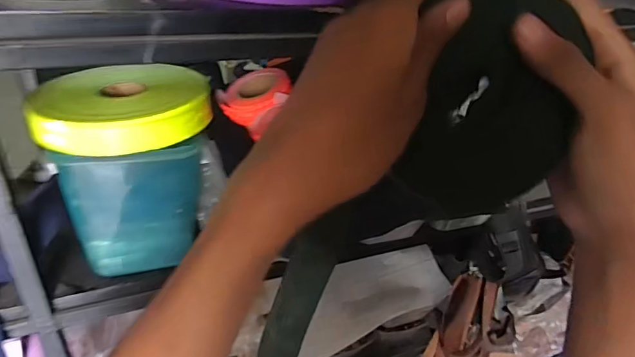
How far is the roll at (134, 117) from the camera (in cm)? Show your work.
Endpoints: (26, 120), (209, 100)
Actual span: about 17.3 cm
Span in pixels = sqrt((209 - 26)^2 + (120 - 100)^2) = 184 px
Focal length: about 450 px
Distance from the camera = focal length * actual span / span in pixels = 450 * 17.3 / 184 = 42.3 cm
